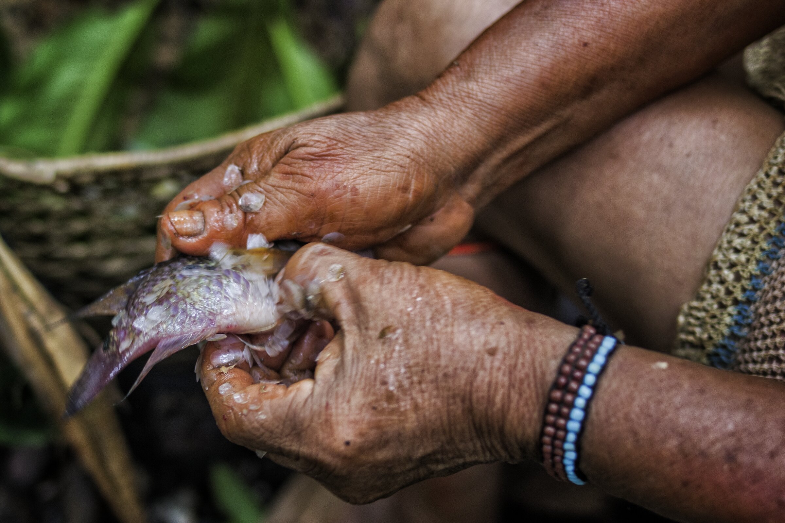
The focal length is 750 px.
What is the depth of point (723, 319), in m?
0.347
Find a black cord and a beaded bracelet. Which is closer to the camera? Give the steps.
Black cord: pixel (589, 307), depth ≈ 33.0 cm
Beaded bracelet: pixel (572, 401), depth ≈ 29.5 cm
Comparison: 29.5 < 33.0
Closer to the camera: beaded bracelet
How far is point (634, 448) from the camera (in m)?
0.288
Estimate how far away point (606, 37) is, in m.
0.375
